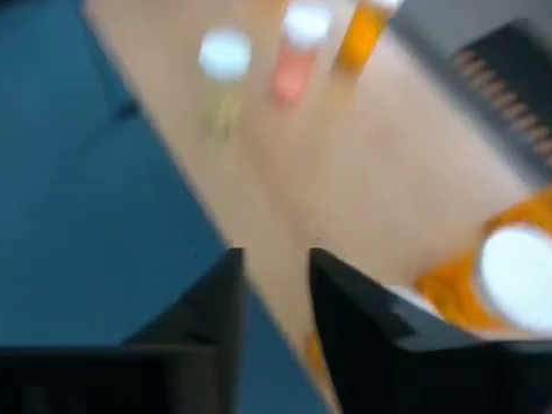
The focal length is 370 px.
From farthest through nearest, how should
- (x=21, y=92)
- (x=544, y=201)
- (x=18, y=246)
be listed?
(x=21, y=92) → (x=18, y=246) → (x=544, y=201)

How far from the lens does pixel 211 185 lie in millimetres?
233

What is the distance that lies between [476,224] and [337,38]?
17.1cm

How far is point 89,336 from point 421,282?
0.274 metres

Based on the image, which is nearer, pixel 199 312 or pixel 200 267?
pixel 199 312

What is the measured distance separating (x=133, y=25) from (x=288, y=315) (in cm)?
23.5

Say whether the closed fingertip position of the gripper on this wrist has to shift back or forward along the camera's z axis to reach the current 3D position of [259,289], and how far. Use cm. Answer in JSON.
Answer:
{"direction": "forward", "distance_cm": 10.4}

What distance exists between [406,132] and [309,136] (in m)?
0.070

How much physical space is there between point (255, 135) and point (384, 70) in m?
0.117

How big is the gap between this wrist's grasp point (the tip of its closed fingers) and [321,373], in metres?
0.117

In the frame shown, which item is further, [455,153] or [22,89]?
[22,89]

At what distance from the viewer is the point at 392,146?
265mm

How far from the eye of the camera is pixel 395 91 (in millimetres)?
284

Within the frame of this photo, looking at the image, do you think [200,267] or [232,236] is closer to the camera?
[232,236]

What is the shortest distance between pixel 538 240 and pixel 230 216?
154 mm

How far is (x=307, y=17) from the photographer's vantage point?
0.213 meters

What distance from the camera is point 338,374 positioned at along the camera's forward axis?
86 mm

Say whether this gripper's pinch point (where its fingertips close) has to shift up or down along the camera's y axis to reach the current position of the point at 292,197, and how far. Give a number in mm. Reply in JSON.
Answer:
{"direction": "up", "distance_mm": 24}

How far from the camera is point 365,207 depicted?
0.799ft

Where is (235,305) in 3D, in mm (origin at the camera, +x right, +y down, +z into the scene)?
(-8, 19, 74)

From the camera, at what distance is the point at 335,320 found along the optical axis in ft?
0.282

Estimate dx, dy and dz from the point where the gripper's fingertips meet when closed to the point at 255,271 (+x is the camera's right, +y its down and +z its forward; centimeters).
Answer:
(-1.5, 1.9, 10.7)

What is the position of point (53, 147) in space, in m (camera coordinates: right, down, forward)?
(-0.236, -0.063, 0.380)

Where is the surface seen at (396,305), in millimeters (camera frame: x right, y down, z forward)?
(23, 19, 73)

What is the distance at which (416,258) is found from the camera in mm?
236

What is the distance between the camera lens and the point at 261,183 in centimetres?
23.9

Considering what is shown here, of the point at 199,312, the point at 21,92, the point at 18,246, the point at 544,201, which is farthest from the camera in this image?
the point at 21,92
